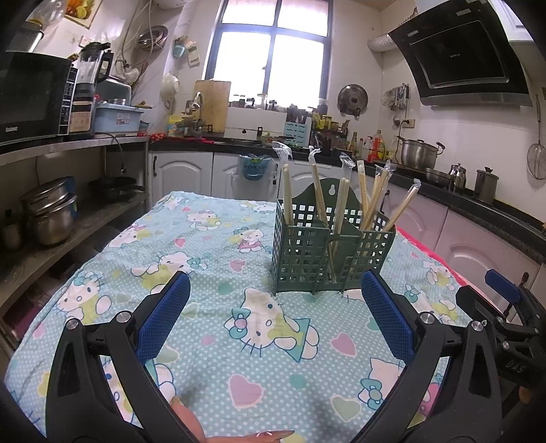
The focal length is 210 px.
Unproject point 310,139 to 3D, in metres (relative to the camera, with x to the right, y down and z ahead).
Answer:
(0.319, -0.663, 1.683)

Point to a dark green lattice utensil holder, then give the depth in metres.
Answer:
[327,252], 0.277 metres

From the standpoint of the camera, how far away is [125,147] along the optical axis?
1.039m

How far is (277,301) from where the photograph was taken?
0.888ft

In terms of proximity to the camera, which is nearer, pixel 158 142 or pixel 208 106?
pixel 158 142

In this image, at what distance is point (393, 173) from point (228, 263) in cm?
76.4

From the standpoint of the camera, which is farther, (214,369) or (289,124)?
(289,124)

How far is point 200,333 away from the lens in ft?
0.648

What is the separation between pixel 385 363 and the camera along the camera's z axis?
0.169 metres

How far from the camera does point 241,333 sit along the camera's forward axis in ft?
0.688

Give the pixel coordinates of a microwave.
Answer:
[34,95]

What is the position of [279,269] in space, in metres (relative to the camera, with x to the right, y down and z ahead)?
(0.010, 0.071, 0.278)

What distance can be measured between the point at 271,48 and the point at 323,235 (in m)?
2.022

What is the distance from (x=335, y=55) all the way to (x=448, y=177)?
5.275ft

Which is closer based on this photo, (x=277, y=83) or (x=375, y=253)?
(x=375, y=253)

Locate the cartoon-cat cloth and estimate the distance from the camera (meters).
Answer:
[211,259], 0.349 meters

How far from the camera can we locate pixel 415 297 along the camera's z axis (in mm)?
280

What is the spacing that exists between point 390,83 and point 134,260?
2.169 meters

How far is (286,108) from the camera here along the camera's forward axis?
5.422ft

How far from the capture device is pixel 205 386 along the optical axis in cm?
13.6
